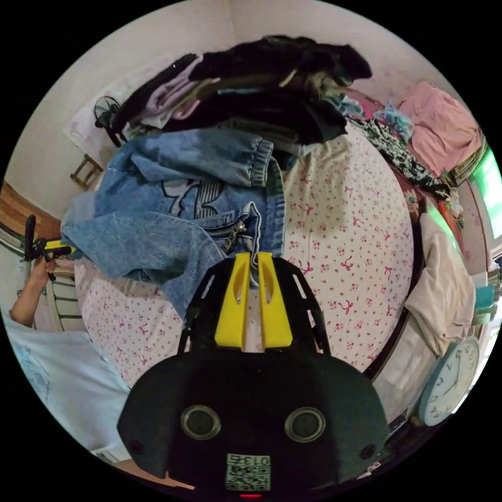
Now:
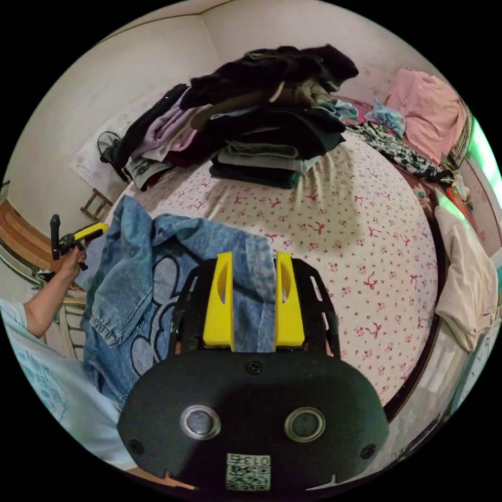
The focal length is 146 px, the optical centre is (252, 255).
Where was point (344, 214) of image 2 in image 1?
[332, 201]
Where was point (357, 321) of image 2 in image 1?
[331, 295]
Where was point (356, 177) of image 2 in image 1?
[350, 169]
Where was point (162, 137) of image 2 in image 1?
[165, 104]
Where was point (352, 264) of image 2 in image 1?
[333, 246]
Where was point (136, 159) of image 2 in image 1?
[134, 125]
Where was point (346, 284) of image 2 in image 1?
[326, 262]
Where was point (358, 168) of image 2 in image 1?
[355, 161]
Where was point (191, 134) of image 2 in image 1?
[194, 104]
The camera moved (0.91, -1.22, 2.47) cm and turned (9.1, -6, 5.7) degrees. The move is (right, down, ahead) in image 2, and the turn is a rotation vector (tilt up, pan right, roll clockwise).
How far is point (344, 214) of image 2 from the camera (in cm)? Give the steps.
Match in image 1: (332, 201)
Lens distortion: too large to triangulate
Depth by eye ~ 28.6 cm
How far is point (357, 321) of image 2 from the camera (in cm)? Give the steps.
Match in image 1: (331, 295)
Lens distortion: too large to triangulate
Depth by eye ~ 20.2 cm
